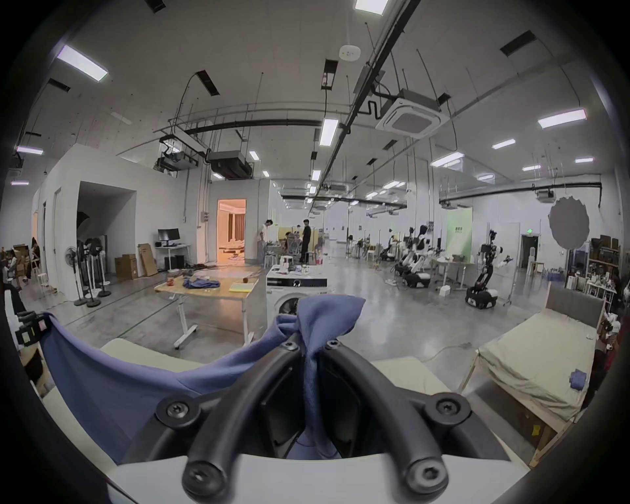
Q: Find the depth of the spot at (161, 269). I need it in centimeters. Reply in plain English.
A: Looks like 442 cm.
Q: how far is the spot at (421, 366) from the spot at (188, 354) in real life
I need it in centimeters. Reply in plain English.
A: ~208 cm
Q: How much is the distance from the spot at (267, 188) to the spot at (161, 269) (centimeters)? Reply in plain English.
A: Roughly 451 cm.
